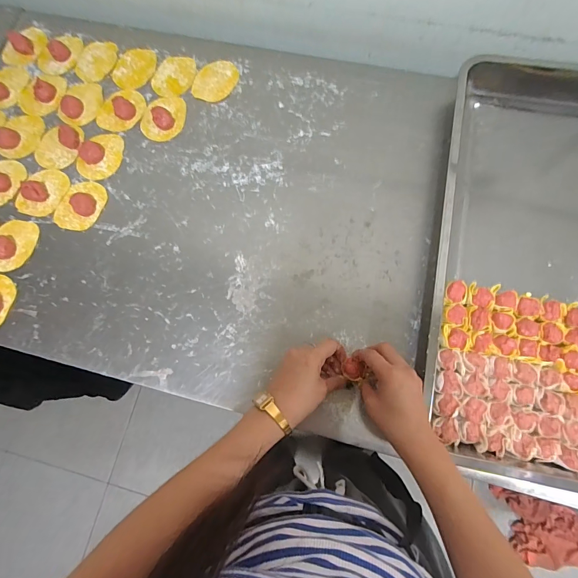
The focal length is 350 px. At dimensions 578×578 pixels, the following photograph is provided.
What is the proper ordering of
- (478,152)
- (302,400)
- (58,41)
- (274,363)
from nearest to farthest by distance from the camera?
(302,400) < (274,363) < (478,152) < (58,41)

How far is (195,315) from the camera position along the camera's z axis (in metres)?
0.509

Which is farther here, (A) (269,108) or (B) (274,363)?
(A) (269,108)

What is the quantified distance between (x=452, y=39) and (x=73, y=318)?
735mm

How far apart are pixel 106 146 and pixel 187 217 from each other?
0.197 metres

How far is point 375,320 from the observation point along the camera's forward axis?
49.6cm

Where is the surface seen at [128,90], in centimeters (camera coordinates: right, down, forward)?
(-27.7, -34.3, 59.8)

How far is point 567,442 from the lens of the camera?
41.9cm

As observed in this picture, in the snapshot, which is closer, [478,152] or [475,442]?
[475,442]

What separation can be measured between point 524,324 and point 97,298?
1.972 feet

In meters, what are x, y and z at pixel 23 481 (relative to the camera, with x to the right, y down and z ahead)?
(-0.912, 0.662, 1.189)

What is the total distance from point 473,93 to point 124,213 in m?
0.600

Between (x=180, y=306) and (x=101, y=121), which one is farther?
(x=101, y=121)

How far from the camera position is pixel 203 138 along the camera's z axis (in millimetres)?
579

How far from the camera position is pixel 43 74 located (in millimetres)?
611

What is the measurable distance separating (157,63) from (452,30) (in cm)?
49.7

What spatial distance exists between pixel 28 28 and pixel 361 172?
66.6cm

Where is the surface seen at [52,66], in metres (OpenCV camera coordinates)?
(-0.419, -0.395, 0.615)

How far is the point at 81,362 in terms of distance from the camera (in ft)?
1.632

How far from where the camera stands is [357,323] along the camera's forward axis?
0.495m

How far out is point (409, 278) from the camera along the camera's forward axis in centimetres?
50.8

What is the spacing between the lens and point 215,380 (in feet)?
1.594

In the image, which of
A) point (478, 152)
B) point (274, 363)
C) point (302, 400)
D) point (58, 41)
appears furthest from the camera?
point (58, 41)
